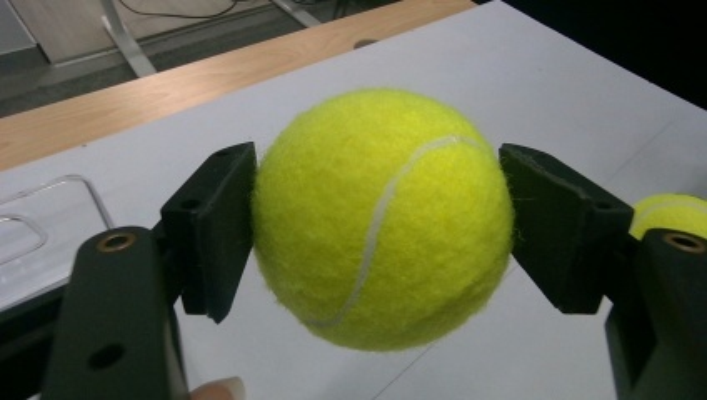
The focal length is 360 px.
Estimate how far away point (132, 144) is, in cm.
31.6
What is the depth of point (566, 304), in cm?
8.3
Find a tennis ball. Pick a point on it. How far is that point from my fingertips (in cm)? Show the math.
Where the fingertips would meet: at (369, 184), depth ~ 10.8 cm
Tennis ball: at (384, 212), depth ~ 7.7 cm
Ahead = object depth - fingertip depth = 7.7 - 10.8 = -3.1 cm
Right of the fingertips ~ 0.2 cm
Down from the fingertips ~ 0.7 cm
Straight-line distance = sqrt(ahead**2 + right**2 + down**2) = sqrt((-3.1)**2 + 0.2**2 + 0.7**2) = 3.2 cm
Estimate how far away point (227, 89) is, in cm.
40.8
